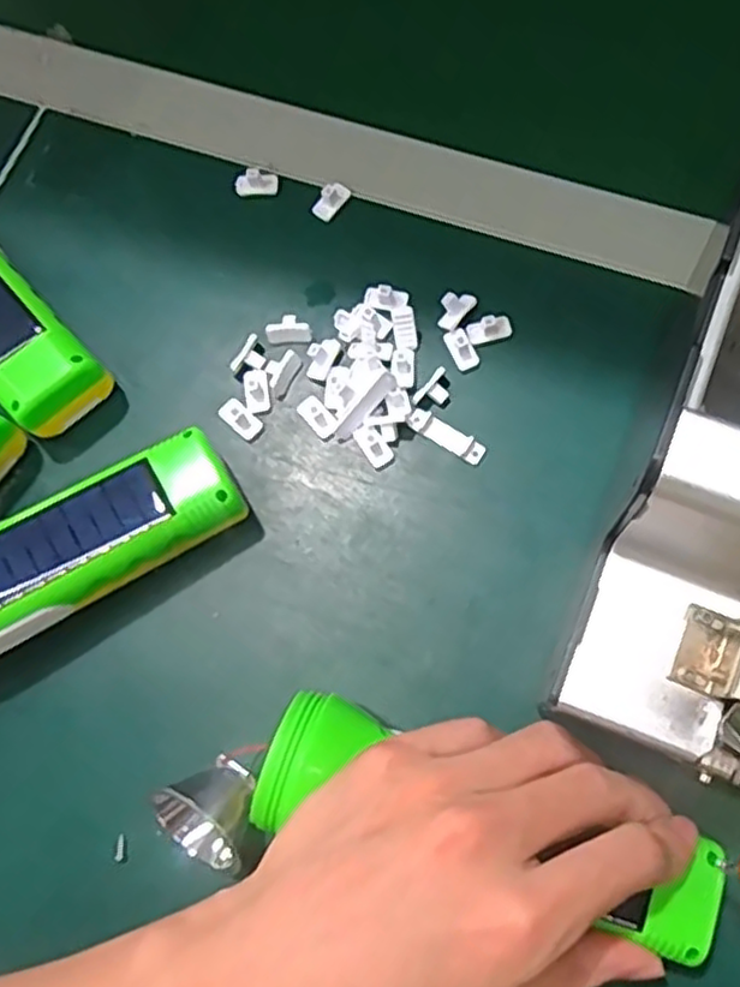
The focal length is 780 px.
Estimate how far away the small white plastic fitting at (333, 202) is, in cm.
38.4
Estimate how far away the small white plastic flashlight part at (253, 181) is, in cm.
38.7
